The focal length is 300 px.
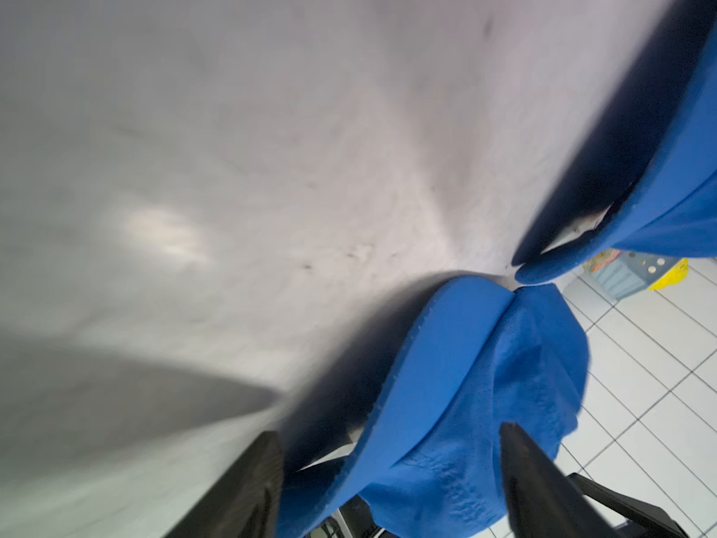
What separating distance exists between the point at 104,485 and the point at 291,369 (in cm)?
4.8

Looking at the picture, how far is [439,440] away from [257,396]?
11.7 centimetres

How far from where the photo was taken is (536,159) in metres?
0.086

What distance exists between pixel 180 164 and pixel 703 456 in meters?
0.926

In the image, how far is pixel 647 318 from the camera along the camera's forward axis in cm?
63.8

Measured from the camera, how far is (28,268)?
3.6cm

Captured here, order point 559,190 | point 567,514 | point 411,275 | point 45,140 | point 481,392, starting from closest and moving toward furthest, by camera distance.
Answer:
point 45,140 < point 567,514 < point 411,275 < point 559,190 < point 481,392

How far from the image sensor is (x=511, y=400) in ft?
0.605

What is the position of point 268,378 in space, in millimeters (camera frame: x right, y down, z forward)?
(-25, 29, 88)

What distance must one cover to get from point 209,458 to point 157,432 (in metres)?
0.038

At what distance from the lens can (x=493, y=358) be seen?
16.8 centimetres

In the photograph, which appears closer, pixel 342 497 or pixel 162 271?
pixel 162 271

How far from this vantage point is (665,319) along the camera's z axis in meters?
0.622

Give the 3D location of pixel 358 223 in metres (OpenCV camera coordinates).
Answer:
(0.000, -0.009, 0.062)

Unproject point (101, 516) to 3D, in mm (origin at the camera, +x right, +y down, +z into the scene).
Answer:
(-69, 62, 85)

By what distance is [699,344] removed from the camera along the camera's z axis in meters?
0.585

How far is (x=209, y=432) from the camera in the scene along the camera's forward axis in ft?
0.294

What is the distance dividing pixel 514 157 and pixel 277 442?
0.329 feet

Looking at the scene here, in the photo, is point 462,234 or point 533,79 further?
point 462,234

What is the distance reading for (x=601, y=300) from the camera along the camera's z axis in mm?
689

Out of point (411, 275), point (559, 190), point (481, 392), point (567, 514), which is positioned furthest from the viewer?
point (481, 392)

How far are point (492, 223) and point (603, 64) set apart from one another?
4.9 cm

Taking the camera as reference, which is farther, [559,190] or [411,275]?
[559,190]
